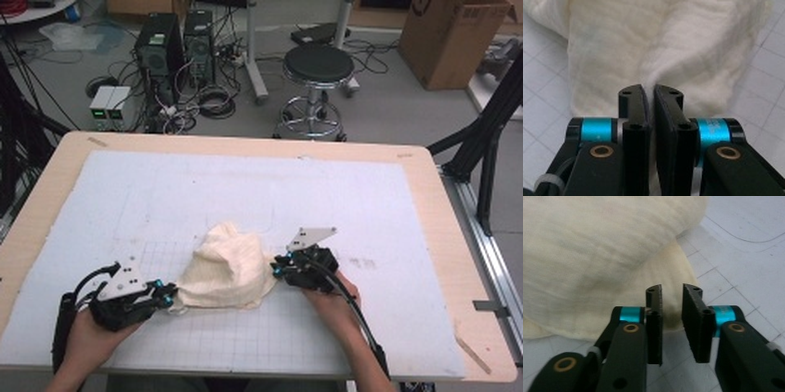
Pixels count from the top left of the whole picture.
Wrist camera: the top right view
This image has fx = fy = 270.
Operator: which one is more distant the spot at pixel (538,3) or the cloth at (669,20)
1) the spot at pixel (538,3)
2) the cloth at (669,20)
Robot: 1
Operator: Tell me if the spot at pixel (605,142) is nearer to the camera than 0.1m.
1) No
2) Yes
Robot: 2
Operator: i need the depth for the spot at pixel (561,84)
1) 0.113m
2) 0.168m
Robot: 2
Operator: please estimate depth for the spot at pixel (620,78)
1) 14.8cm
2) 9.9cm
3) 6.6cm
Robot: 1
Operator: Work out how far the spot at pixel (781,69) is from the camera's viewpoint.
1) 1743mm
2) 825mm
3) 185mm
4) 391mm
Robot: 3
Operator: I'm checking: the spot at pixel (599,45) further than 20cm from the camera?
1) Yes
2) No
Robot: 2
